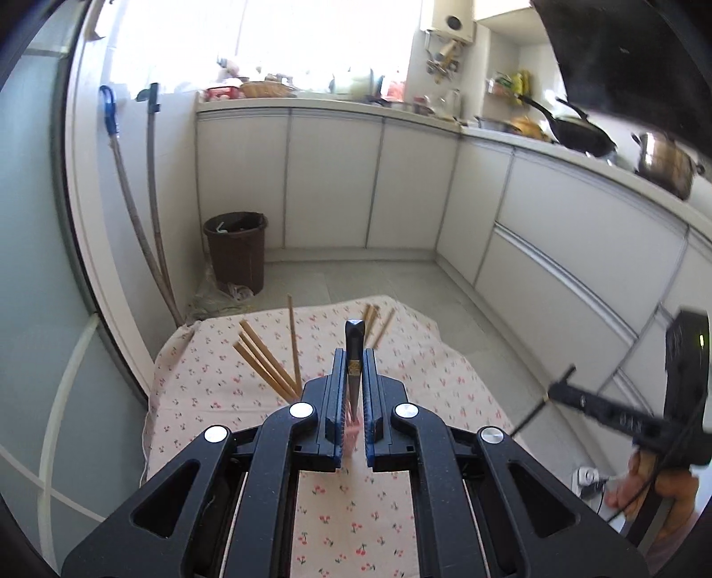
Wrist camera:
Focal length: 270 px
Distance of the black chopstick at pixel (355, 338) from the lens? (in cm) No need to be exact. 13
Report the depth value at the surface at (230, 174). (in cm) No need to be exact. 99
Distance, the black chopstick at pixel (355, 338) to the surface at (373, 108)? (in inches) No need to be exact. 45
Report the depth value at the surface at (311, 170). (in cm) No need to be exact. 108
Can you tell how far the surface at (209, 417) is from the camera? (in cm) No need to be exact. 36
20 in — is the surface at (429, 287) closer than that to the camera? No
